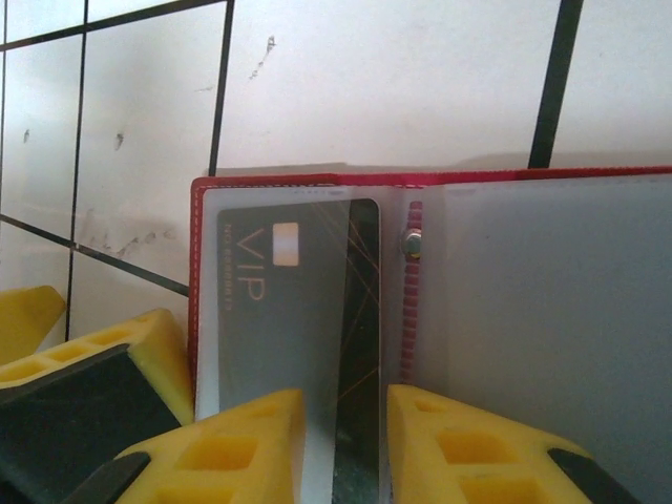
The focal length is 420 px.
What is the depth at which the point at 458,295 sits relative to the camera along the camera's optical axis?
86mm

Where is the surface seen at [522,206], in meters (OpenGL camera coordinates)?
(0.036, 0.010, -0.080)

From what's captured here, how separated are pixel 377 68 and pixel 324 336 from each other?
67 mm

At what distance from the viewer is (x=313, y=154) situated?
11.4 centimetres

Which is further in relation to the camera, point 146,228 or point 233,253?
point 146,228

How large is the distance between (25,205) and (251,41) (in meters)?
0.186

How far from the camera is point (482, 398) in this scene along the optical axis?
0.085 meters

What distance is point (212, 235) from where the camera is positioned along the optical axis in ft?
0.411

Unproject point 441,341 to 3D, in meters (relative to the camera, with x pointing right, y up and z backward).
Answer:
(0.023, -0.018, -0.089)

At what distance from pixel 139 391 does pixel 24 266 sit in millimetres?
178

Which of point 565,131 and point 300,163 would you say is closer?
point 565,131

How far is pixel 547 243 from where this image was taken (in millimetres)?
77

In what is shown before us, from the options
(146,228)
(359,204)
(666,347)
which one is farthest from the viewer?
(146,228)

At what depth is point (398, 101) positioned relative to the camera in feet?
0.326

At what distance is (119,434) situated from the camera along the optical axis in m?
0.107

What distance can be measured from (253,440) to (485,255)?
56 millimetres

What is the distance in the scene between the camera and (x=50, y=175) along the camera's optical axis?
0.212 metres

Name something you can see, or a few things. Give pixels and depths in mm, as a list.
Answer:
- open red card holder (546, 305): 77 mm
